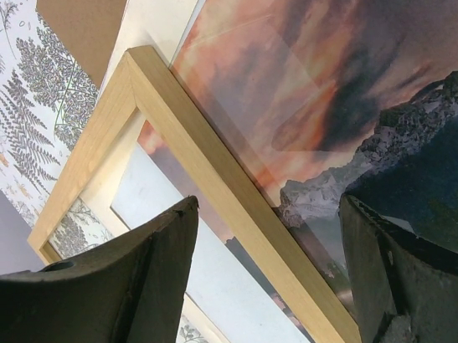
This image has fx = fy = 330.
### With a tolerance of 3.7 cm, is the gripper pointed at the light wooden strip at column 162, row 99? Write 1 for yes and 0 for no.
0

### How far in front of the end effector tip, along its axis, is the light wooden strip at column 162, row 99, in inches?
1.8

